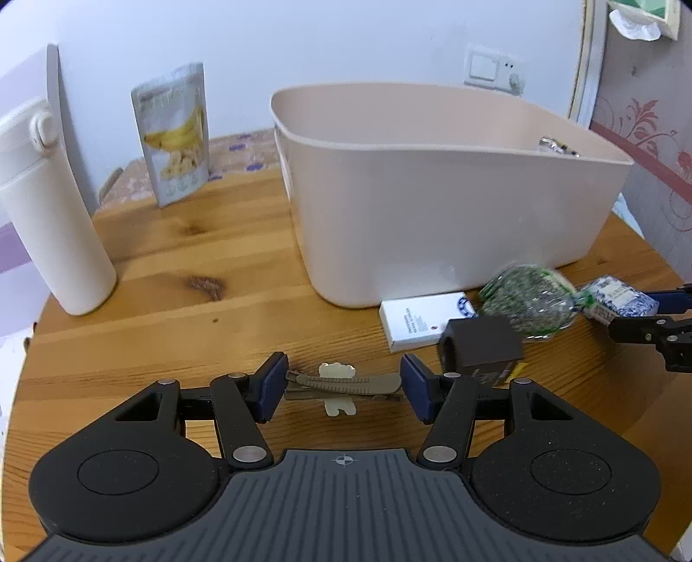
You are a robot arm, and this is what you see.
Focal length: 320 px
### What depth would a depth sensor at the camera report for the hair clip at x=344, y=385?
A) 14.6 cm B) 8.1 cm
A

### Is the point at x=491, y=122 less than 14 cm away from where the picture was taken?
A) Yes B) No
B

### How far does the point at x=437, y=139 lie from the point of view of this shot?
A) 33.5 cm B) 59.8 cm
A

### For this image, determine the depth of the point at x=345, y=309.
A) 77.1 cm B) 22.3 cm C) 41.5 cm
B

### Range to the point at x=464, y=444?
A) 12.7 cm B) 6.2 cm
B

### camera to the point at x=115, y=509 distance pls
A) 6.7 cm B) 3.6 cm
B

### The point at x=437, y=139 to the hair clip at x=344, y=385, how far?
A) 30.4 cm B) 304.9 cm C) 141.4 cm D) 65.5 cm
A

